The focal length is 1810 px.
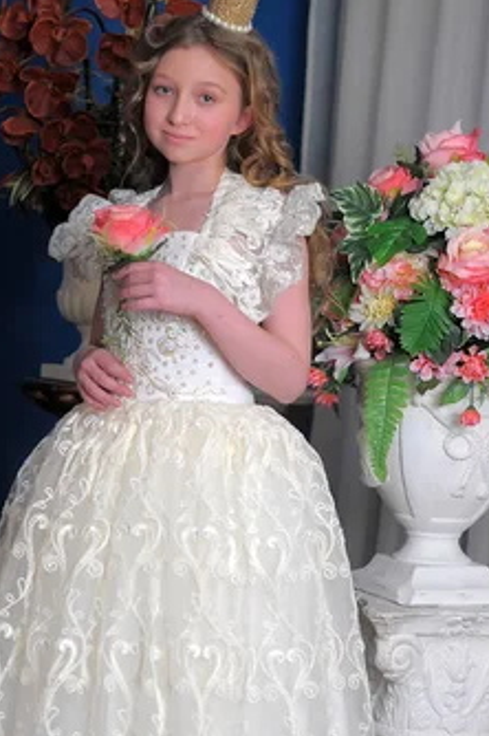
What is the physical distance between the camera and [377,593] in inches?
124

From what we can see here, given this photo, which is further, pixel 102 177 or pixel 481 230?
pixel 102 177

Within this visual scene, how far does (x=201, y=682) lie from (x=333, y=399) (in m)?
0.72

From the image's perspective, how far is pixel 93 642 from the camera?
2646 mm

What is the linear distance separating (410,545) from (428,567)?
0.06 m

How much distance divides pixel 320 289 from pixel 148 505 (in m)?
0.60

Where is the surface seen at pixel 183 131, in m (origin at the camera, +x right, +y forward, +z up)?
(-0.10, 2.90, 0.38)

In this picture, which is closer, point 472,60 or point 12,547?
point 12,547

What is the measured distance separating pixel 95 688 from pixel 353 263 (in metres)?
0.88

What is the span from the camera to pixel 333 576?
2832 mm

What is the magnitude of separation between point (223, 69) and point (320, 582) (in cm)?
83

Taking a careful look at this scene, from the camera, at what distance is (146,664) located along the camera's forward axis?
262cm

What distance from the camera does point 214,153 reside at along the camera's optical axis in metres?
2.96

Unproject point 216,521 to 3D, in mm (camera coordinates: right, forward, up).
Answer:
(-41, 2702, -229)

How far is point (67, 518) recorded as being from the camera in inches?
107

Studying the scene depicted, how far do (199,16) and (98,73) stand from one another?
2.35ft

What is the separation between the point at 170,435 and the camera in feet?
9.07

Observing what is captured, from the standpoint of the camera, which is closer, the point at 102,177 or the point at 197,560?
the point at 197,560

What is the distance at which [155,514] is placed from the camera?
269cm

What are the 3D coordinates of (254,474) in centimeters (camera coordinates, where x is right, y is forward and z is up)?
(2, 276, -16)

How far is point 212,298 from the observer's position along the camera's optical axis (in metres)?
2.79
